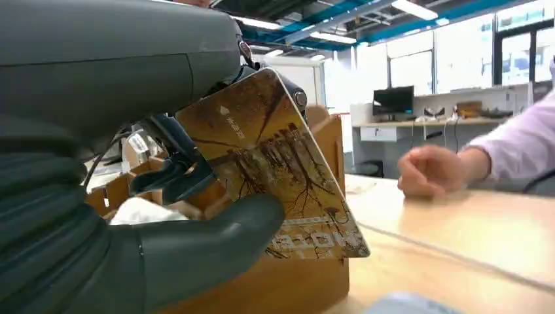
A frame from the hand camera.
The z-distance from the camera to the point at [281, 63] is 579 millimeters.
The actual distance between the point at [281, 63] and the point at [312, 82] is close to 92 millimeters.
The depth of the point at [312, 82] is 632 millimeters.
